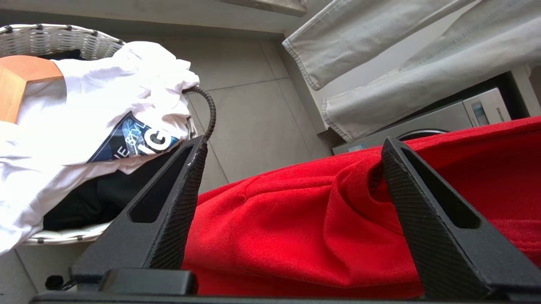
Operator: How far would I have to move to get from the point at <21, 14> to the white shirt at <84, 127> in a straight line? A rough figure will do.
Robot: Around 48 cm, point to point.
Operator: Camera-to-white shirt at <84, 127> range? A rough figure will do.
Robot: Estimated at 43 cm.
Operator: How far is the point at <266, 41> from where the picture was taken? A rough figure will do.
Robot: 152 cm from the camera.
Operator: Can you tell how far the point at <21, 14> is from the camera? A rough figure will do.
Robot: It's 66 cm away.
Operator: Let me know how far beyond the point at <378, 16> the point at <272, 47> sits along the viewing direction. A rough figure will do.
Robot: Close to 84 cm.
Operator: How far into the scene is the point at <239, 30>, counting from the camera? A rough figure will do.
Robot: I'd say 125 cm.
Operator: i need the depth for the point at <241, 174>
A rough figure will do.
Robot: 110 cm.
